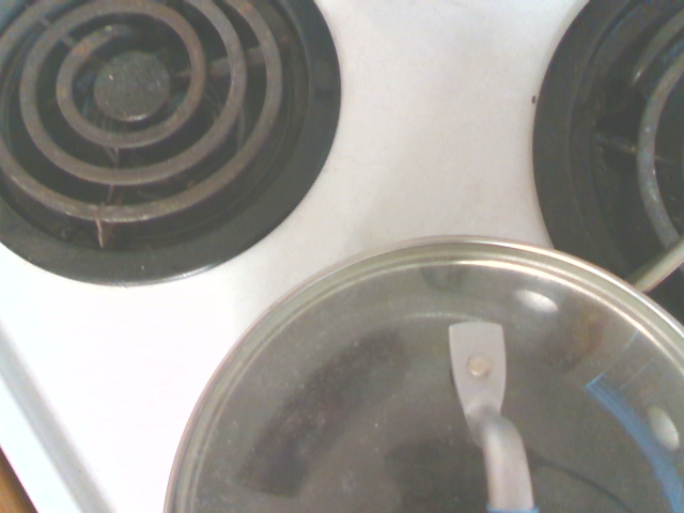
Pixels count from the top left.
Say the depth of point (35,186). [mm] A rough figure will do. about 282 mm
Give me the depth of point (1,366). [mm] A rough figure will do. about 273 mm
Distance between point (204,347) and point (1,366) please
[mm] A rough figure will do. about 84 mm
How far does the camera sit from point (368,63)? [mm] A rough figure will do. about 304 mm
